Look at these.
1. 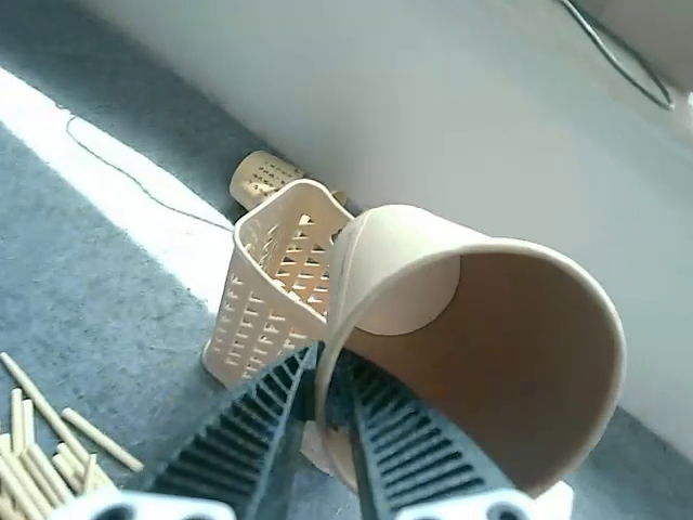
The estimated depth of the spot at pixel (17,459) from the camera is 29.3 cm.
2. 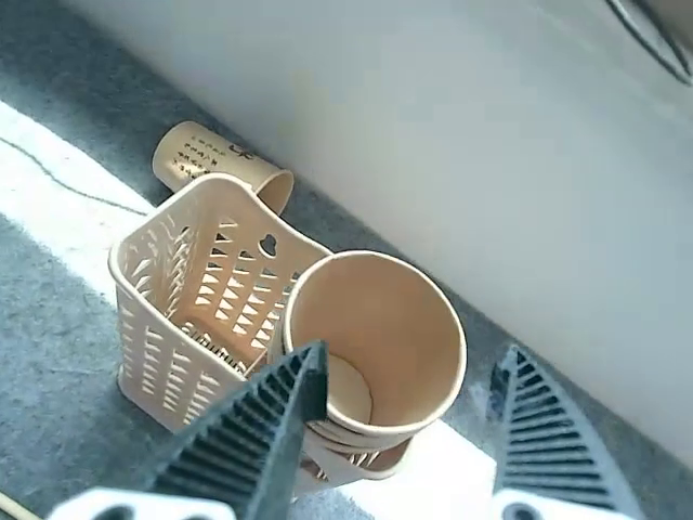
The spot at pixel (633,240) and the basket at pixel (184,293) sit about 30.0 cm from each other.
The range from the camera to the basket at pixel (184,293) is 30.7 cm.
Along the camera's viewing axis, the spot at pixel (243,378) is 18.8 cm out.
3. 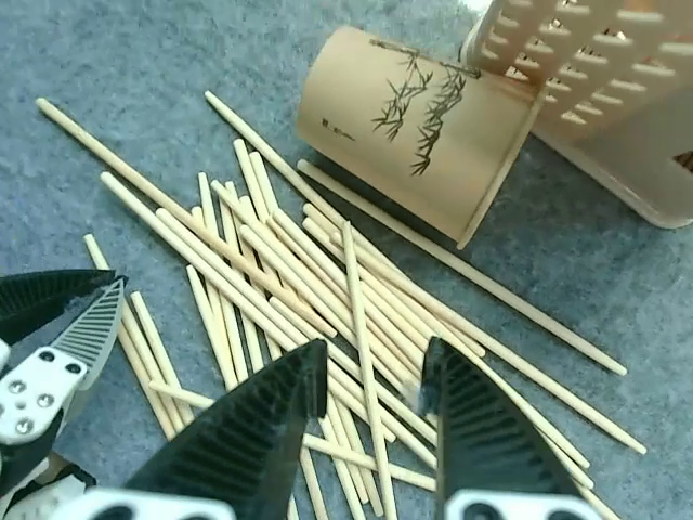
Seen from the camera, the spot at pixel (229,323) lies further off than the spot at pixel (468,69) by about 5.6 cm.
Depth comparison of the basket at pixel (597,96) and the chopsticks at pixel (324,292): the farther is the chopsticks.
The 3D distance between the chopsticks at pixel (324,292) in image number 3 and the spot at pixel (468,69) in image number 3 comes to 11.9 cm.
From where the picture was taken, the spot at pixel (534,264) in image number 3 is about 24.8 cm away.
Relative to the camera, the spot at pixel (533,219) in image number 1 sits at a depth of 42.6 cm.
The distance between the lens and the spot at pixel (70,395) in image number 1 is 33.1 cm.
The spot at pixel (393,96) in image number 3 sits 18.8 cm from the camera.
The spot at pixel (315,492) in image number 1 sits 35.5 cm from the camera.
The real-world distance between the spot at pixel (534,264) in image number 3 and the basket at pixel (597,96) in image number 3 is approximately 8.9 cm.
